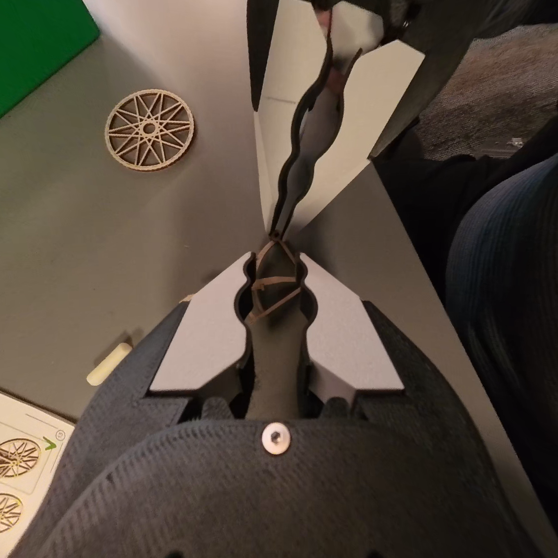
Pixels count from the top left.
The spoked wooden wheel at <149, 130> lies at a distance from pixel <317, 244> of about 15.2 centimetres.
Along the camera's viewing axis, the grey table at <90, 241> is 16.4 centimetres out.
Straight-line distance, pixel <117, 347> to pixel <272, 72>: 17.3 centimetres.
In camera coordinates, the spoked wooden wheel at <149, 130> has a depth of 17.5 centimetres.
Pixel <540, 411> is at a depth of 16.5 centimetres.
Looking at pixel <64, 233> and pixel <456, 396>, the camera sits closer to pixel <456, 396>.
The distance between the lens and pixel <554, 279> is 15.1 centimetres.
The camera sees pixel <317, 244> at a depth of 16.0 centimetres.
